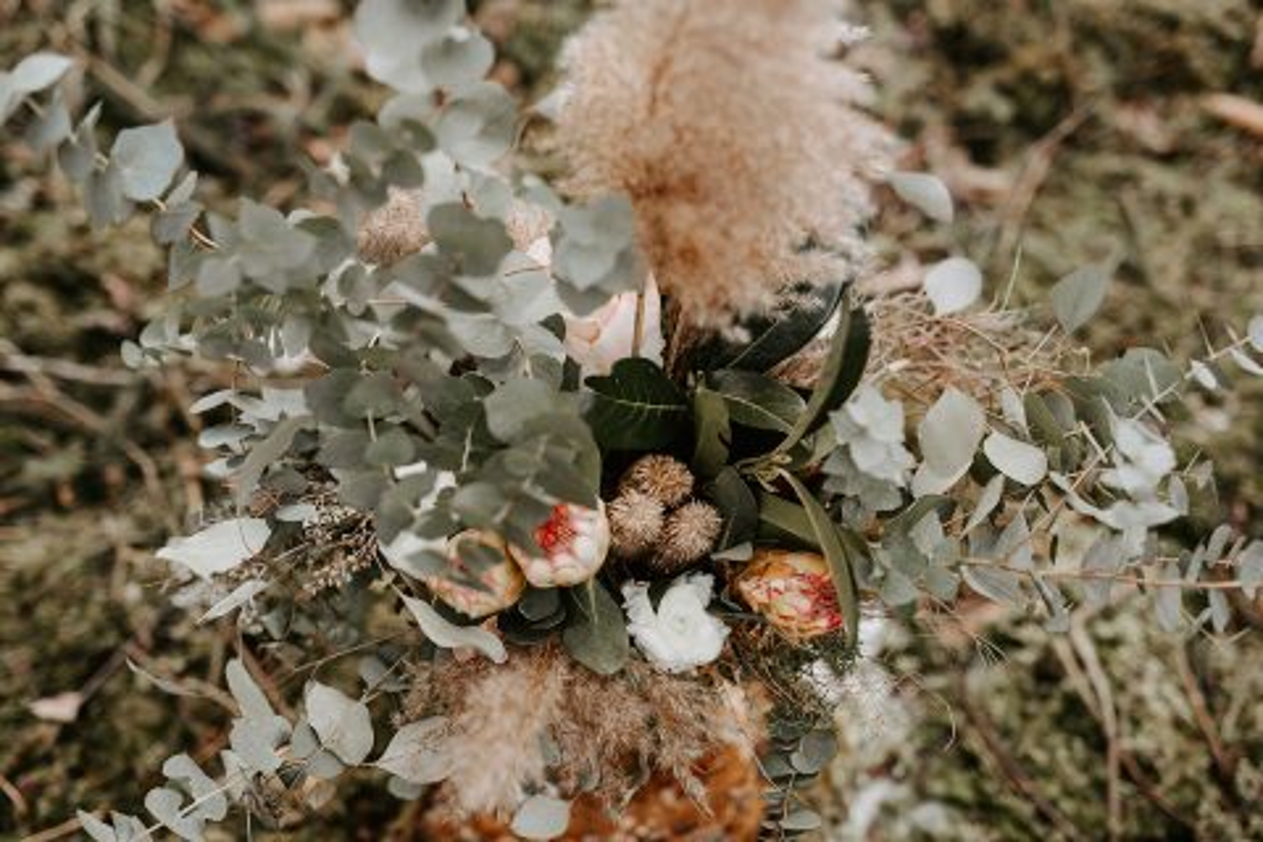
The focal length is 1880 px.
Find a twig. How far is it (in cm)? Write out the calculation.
Location: (1103, 577)
Edge pixels: (961, 561), (1248, 585)
Size in pixels = √((1248 − 961)² + (585 − 561)²) = 288 px
Physical size ≈ 10.1 cm
Depth = focal length × physical size ÷ size in pixels = 1880 × 10.1 ÷ 288 = 65.9 cm
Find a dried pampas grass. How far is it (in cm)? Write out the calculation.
Location: (574, 727)
Edge pixels: (406, 714), (756, 730)
Size in pixels = √((756 − 406)² + (730 − 714)²) = 350 px
Physical size ≈ 12.4 cm
Depth = focal length × physical size ÷ size in pixels = 1880 × 12.4 ÷ 350 = 66.6 cm
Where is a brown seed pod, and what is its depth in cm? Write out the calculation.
Location: (688, 535)
Edge pixels: (659, 569), (711, 506)
Size in pixels = √((711 − 659)² + (569 − 506)²) = 82 px
Physical size ≈ 2.8 cm
Depth = focal length × physical size ÷ size in pixels = 1880 × 2.8 ÷ 82 = 64.2 cm
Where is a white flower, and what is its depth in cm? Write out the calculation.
Location: (674, 624)
Edge pixels: (624, 590), (722, 651)
Size in pixels = √((722 − 624)² + (651 − 590)²) = 115 px
Physical size ≈ 3.9 cm
Depth = focal length × physical size ÷ size in pixels = 1880 × 3.9 ÷ 115 = 63.8 cm
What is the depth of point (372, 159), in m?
0.567
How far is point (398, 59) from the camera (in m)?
0.568
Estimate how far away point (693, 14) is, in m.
0.552
